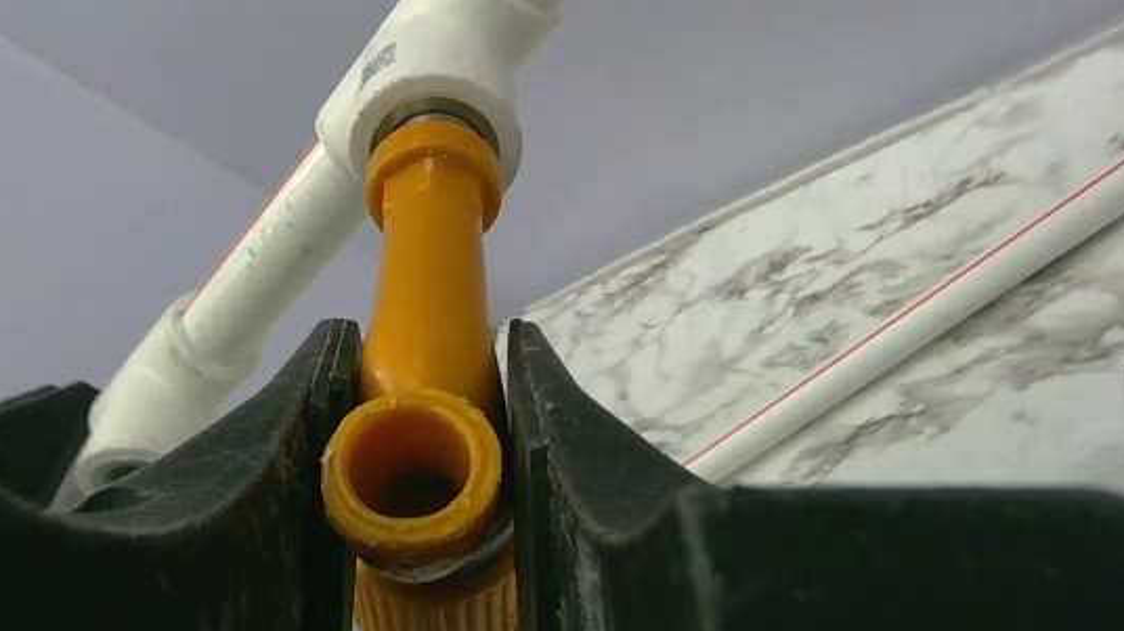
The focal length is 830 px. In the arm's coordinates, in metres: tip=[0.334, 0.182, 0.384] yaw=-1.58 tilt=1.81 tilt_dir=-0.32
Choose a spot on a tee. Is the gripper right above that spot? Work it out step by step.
Tee: at (426, 78)
Going straight down, the gripper lands: below the image
Gap right in the image: about 0.028 m
Gap up in the image: about 0.039 m
Image right, in the arm's axes = (cos(yaw), sin(yaw)) = (cos(-1.58), sin(-1.58)) = (-0.009, -1.000)
Image up, in the arm's axes = (-sin(yaw), cos(yaw)) = (1.000, -0.009)
Move = gap right * image right + gap up * image up = 0.028 * (-0.009, -1.000) + 0.039 * (1.000, -0.009) = (0.039, -0.028) m
Goal = tip + move = (0.334, 0.182) + (0.039, -0.028) = (0.373, 0.154) m
Length of the move = sqrt(0.039^2 + (-0.028)^2) = 0.048 m
Lined up (within 0.02 m)? 0.048 >= 0.02, so no
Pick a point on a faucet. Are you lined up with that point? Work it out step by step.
Faucet: at (424, 265)
Going straight down, the gripper lands: below the image
Gap right in the image: about 0.014 m
Gap up in the image: about -0.005 m (measured in the arm's xy plane; from this camera angle, the point appears above the landing spot)
Image right, in the arm's axes = (cos(yaw), sin(yaw)) = (cos(-1.58), sin(-1.58)) = (-0.009, -1.000)
Image up, in the arm's axes = (-sin(yaw), cos(yaw)) = (1.000, -0.009)
Move = gap right * image right + gap up * image up = 0.014 * (-0.009, -1.000) + (-0.005) * (1.000, -0.009) = (-0.005, -0.014) m
Goal = tip + move = (0.334, 0.182) + (-0.005, -0.014) = (0.329, 0.168) m
Length of the move = sqrt((-0.005)^2 + (-0.014)^2) = 0.015 m
Lined up (within 0.02 m)? 0.015 < 0.02, so yes
